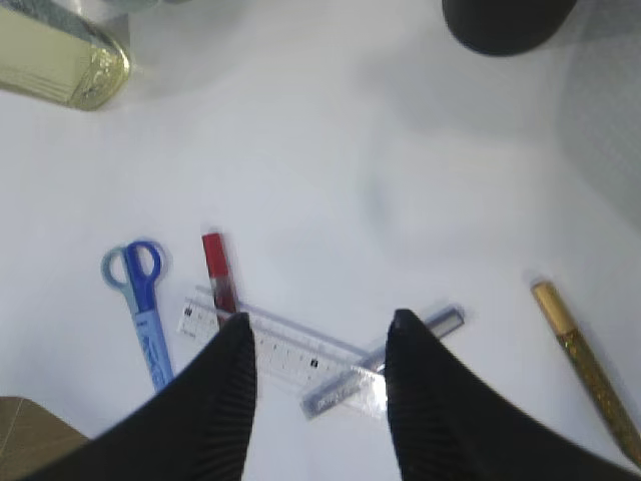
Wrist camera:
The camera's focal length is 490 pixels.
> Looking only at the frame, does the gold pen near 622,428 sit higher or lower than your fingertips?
lower
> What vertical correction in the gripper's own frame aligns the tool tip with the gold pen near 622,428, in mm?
down 162 millimeters
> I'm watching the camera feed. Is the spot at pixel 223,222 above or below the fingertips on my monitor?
above
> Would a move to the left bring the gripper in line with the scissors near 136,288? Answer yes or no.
yes
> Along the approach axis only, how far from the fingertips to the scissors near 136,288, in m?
approximately 0.227 meters
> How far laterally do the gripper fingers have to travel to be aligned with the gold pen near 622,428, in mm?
right 185 millimeters
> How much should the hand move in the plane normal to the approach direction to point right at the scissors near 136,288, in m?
left 0.134 meters / down 0.128 meters
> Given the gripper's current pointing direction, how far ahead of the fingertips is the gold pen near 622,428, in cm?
approximately 11.5 centimeters
